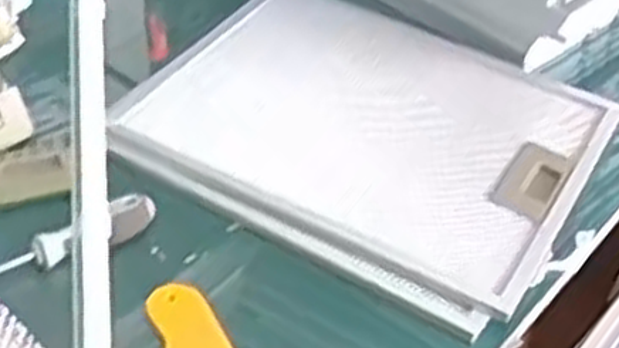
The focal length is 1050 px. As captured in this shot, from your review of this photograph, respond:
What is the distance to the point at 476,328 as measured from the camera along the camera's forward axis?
695 millimetres

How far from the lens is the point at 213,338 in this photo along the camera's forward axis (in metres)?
0.66

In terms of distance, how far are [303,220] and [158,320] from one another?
126 mm

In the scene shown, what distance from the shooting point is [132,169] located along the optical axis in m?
0.79

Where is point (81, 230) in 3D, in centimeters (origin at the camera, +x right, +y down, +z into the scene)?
(-9.6, 2.4, 44.1)

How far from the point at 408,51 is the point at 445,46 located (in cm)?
4.3

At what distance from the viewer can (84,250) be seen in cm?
43.6

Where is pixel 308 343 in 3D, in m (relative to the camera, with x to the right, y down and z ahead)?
(-0.001, 0.203, 1.274)

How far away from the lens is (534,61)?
0.93 meters

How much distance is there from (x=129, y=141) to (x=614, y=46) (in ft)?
1.62

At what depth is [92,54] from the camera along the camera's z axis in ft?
1.57

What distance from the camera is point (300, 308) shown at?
125.7cm

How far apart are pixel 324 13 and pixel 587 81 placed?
26.2 cm

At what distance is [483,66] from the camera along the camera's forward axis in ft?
2.99

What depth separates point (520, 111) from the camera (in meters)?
0.93

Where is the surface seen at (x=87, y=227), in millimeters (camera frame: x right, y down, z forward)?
(-94, 23, 441)
